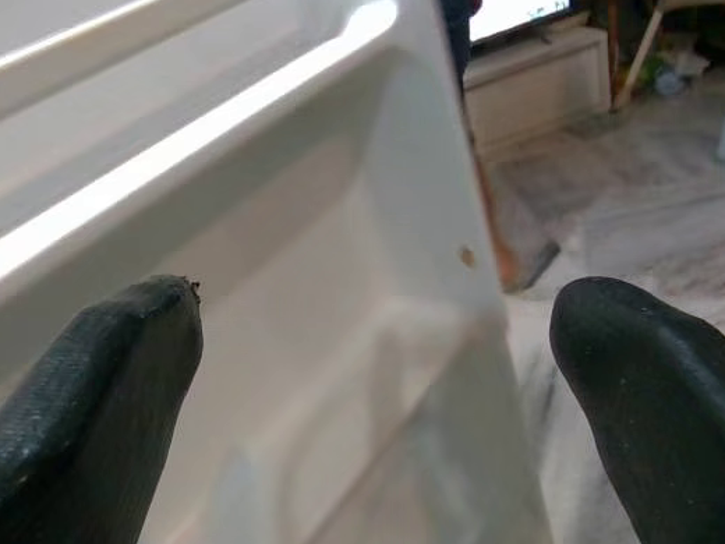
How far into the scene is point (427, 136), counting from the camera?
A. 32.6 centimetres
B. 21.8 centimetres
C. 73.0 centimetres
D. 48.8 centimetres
A
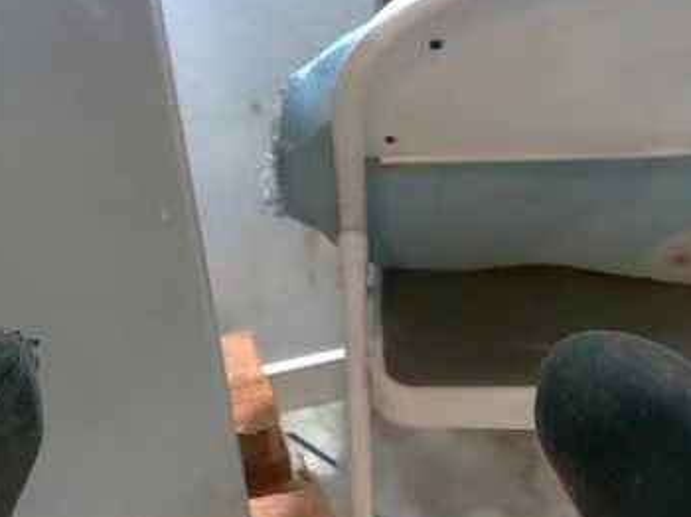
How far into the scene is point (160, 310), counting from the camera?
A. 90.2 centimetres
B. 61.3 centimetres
B
